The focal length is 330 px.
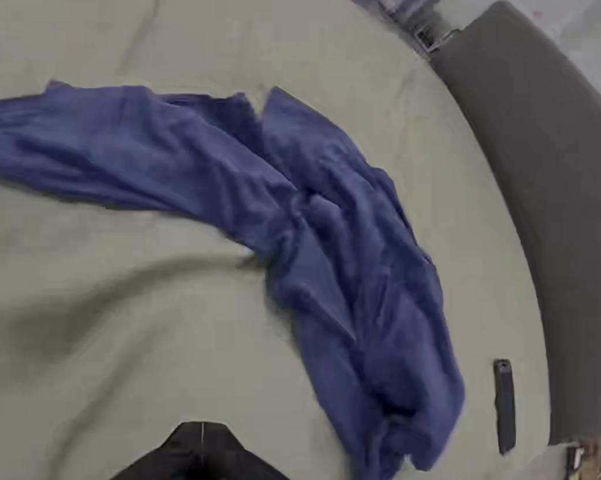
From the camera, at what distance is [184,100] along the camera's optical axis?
27.5 cm

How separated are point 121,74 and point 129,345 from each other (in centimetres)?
24.5

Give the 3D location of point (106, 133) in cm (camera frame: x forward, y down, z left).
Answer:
(21.0, -8.6, 13.9)

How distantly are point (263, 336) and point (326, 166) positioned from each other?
171 mm

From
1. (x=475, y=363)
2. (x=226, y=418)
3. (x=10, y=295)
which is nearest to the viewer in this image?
(x=10, y=295)

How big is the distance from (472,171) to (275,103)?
0.663 metres

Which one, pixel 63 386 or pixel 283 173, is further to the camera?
pixel 283 173

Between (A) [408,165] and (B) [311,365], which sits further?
(A) [408,165]

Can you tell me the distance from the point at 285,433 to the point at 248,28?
50.7cm

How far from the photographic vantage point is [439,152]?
2.201 ft

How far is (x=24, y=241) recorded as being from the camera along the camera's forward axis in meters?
0.147

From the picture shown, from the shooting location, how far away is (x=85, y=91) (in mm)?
217

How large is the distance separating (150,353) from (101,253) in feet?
0.225

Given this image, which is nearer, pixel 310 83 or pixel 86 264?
pixel 86 264

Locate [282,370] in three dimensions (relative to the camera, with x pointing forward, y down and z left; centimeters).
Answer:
(22.4, 9.2, 1.0)

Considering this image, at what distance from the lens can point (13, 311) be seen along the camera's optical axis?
127 millimetres

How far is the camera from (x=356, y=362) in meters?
0.262

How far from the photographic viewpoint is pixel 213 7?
0.411 metres

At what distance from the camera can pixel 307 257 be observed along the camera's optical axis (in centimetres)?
26.1

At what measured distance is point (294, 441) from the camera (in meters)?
0.208

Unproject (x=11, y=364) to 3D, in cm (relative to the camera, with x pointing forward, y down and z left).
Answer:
(11.7, 6.4, 14.9)

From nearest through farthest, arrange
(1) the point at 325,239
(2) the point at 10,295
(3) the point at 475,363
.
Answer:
(2) the point at 10,295 → (1) the point at 325,239 → (3) the point at 475,363

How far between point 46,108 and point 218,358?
228 mm
